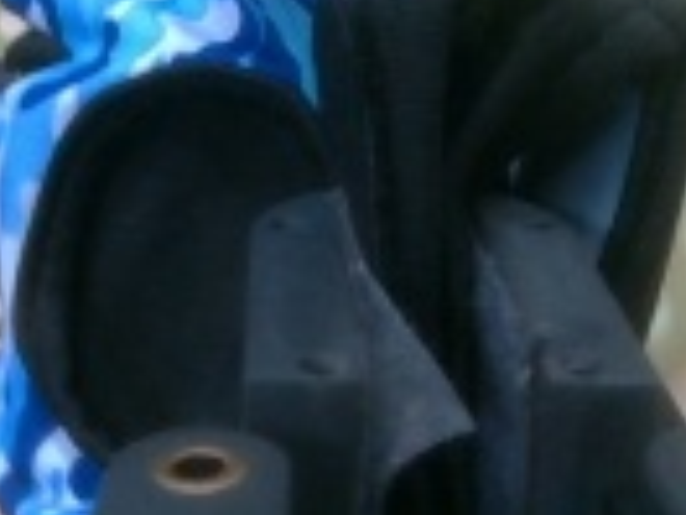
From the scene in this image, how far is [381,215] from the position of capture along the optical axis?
93 mm

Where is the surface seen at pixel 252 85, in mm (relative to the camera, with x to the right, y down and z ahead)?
(-9, -18, 115)

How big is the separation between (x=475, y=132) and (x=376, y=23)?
0.012 m

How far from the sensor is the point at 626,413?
75mm

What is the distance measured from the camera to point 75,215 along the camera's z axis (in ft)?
0.381

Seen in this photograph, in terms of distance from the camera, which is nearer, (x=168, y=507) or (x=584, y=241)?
(x=168, y=507)

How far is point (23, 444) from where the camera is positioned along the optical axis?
0.137 m

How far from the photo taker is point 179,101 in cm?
11.7

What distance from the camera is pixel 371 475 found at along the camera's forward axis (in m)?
0.078

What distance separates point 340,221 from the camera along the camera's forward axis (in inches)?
3.84

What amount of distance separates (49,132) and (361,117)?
0.163 feet

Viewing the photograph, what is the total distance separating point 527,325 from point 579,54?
28 mm

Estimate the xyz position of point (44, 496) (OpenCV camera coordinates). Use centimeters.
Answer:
(-3.5, 2.8, 13.3)

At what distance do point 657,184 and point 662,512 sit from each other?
3.9 cm

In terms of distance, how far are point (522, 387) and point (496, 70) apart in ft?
0.102

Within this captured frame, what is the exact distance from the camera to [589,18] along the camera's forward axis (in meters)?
0.095

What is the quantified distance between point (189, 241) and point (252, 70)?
0.019m

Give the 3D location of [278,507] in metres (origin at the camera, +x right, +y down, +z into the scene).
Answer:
(-0.004, 0.014, 0.066)

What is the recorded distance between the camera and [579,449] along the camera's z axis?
0.248 ft
